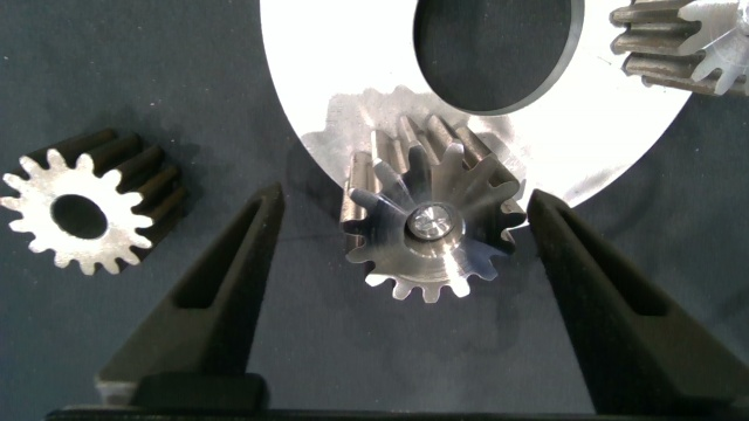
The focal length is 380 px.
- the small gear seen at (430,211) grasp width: 5.0 centimeters.
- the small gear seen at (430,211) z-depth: 10.4 centimeters.
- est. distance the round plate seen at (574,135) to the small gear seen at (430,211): 6.3 centimeters.
